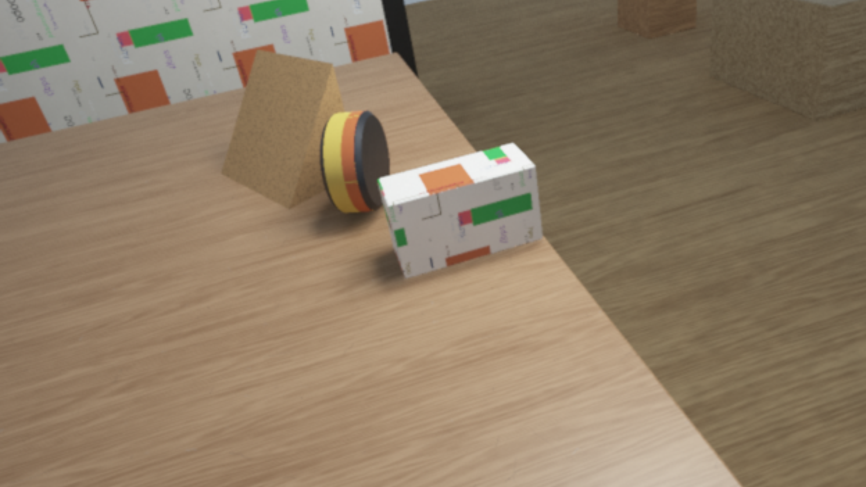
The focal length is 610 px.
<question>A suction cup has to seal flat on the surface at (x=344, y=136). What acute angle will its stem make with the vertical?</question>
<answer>Roughly 35°</answer>
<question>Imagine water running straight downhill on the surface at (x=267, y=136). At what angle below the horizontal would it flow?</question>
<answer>Roughly 54°</answer>
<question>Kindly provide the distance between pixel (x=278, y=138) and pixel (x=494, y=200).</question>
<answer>Roughly 10.3 inches</answer>
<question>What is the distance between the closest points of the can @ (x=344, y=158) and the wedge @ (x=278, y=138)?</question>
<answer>Roughly 0.9 inches</answer>
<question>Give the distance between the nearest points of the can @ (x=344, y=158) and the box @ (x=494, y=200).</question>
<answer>Roughly 1.5 inches</answer>
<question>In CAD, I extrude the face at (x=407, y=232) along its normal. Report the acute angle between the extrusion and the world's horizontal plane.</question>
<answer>Roughly 0°</answer>
